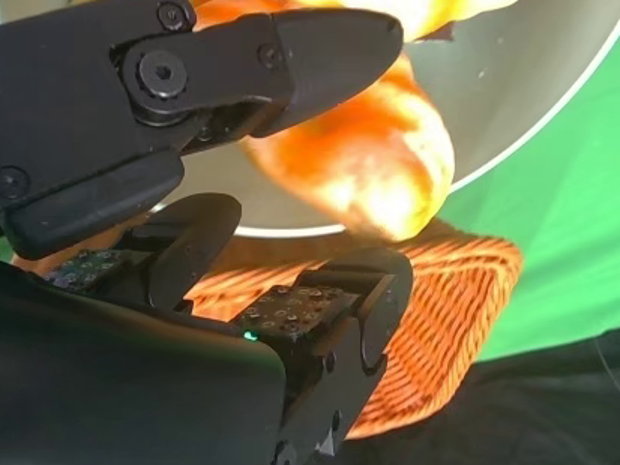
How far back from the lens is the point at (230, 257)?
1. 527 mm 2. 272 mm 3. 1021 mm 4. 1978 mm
2.
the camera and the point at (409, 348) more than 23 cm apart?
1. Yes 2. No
1.
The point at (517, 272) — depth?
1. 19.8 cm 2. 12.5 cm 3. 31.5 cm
3.
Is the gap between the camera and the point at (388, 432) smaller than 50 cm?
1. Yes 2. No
2.
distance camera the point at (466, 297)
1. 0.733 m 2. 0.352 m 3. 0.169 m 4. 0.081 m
2.
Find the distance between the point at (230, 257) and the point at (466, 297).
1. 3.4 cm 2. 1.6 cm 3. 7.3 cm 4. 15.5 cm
4.
